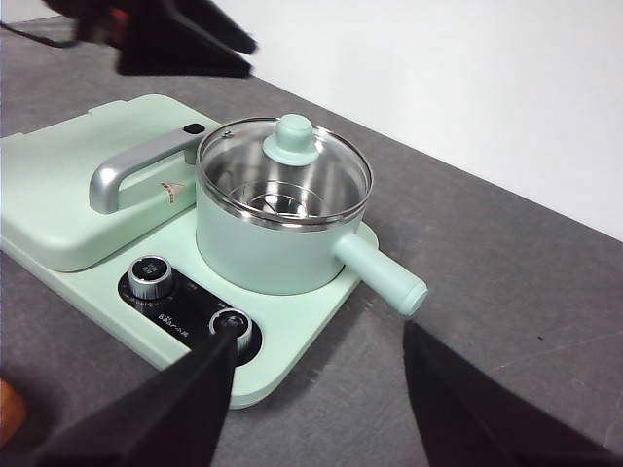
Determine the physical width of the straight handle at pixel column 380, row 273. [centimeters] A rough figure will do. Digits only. 3
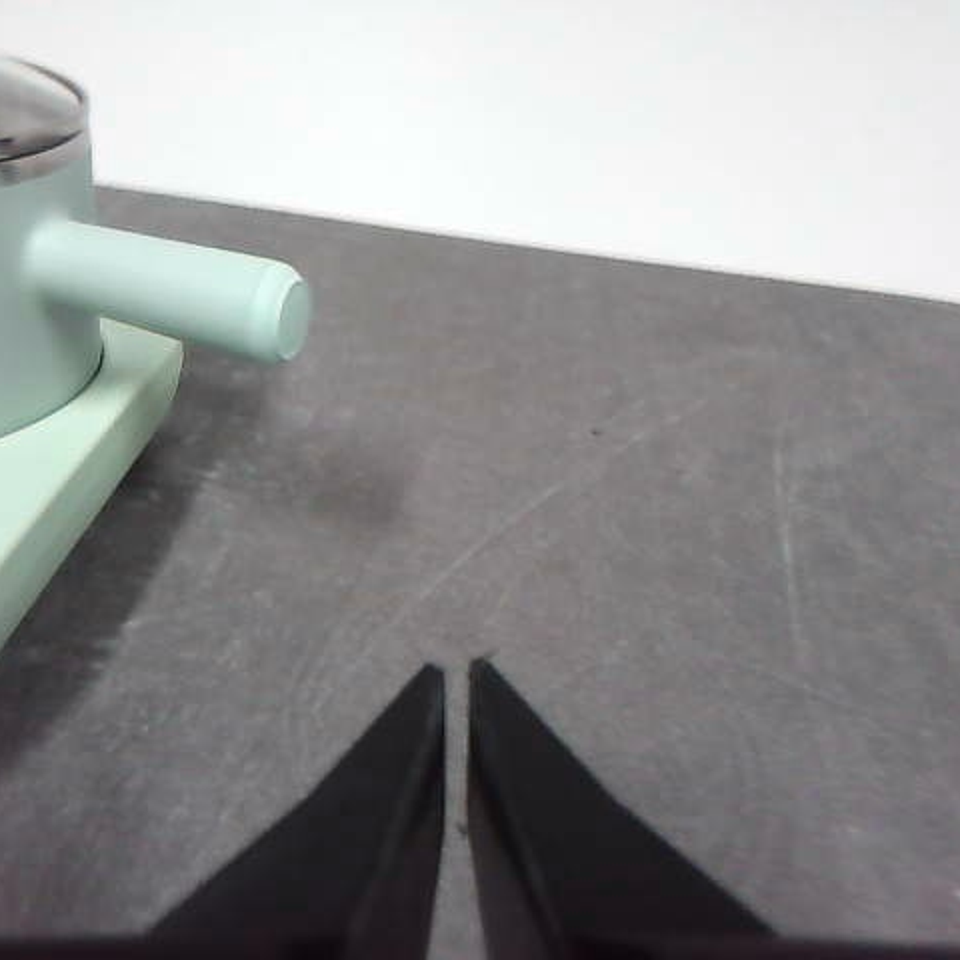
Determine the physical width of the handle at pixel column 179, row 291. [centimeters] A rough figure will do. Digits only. 3
